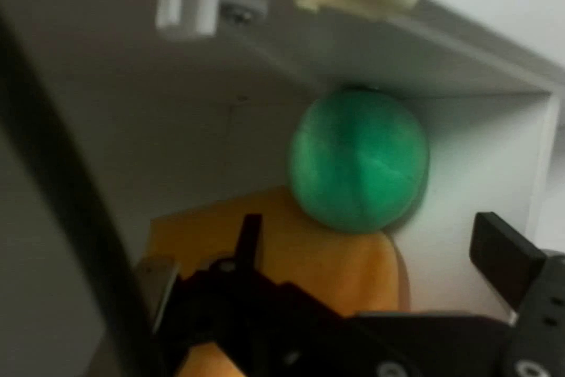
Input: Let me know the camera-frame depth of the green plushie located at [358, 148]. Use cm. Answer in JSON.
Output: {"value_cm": 16}
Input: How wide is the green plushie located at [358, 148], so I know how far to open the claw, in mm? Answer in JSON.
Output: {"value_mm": 63}
